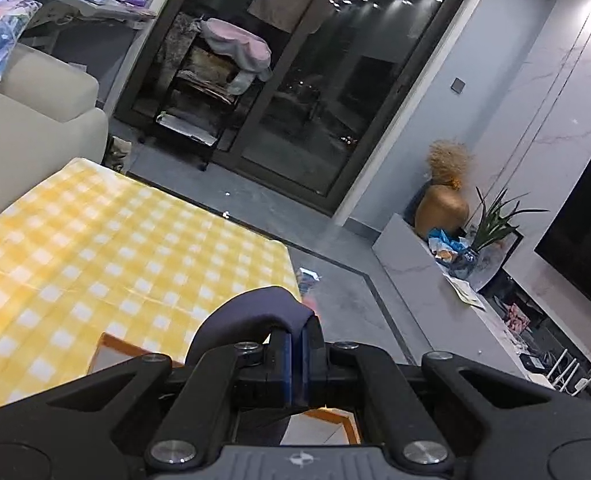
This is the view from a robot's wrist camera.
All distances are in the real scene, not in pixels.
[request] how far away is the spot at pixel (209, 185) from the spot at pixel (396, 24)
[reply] 1.57 metres
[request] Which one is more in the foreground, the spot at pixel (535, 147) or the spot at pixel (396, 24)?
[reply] The spot at pixel (535, 147)
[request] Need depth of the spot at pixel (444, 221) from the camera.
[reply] 2.37 metres
